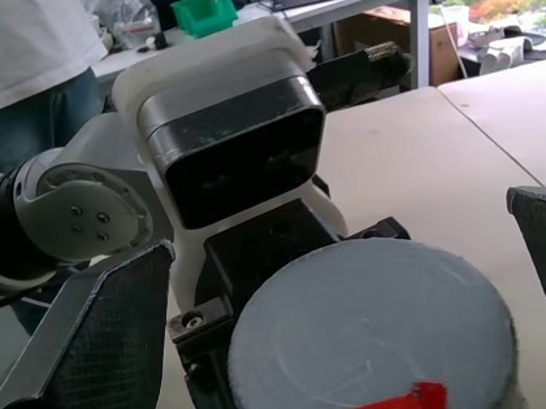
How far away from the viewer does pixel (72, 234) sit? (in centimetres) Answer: Looks like 24.2 cm.
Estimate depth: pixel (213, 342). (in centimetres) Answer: About 13.1 cm from the camera.
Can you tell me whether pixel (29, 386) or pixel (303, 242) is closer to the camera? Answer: Pixel (29, 386) is closest.
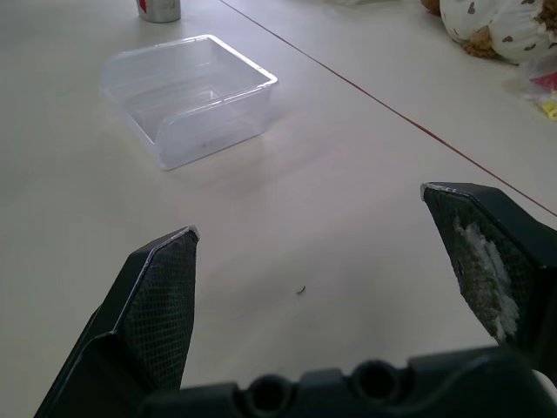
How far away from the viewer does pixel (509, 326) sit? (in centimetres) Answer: Looks like 6.4 cm.
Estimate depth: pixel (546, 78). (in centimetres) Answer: About 32.7 cm from the camera.
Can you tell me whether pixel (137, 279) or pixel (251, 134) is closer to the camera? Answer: Pixel (137, 279) is closest.
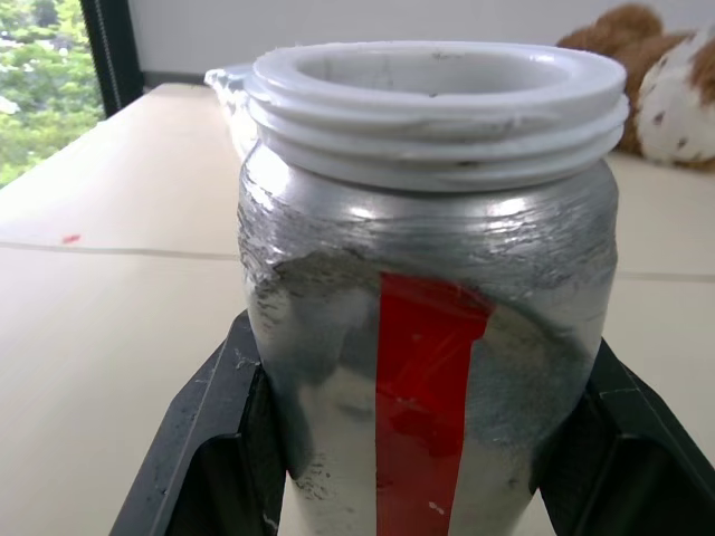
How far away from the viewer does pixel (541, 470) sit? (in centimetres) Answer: Looks like 6.8 cm.
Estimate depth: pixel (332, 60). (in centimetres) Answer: About 6.7 cm from the camera.
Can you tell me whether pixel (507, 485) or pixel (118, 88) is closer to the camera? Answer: Pixel (507, 485) is closest.
